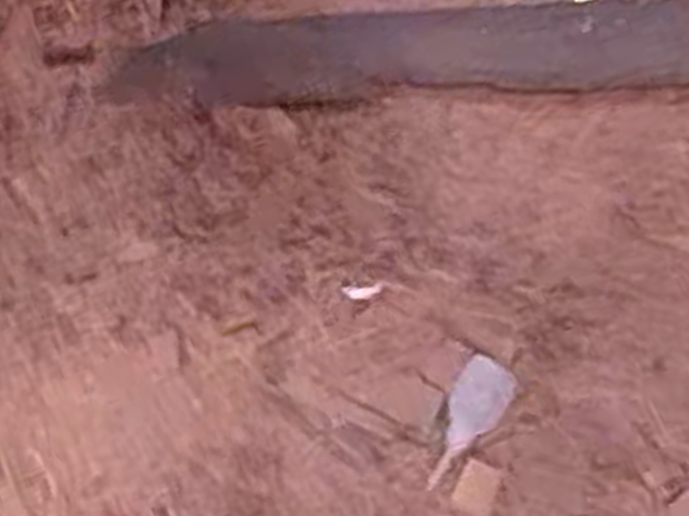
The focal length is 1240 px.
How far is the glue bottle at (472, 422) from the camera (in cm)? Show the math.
Edge pixels: (503, 365), (428, 490)
Actual span ≈ 9.7 cm
Span in the image = √((503 - 428)² + (490 - 365)²) = 146 px
Distance = focal length × actual span / span in the image = 1240 × 9.7 / 146 = 82.4 cm
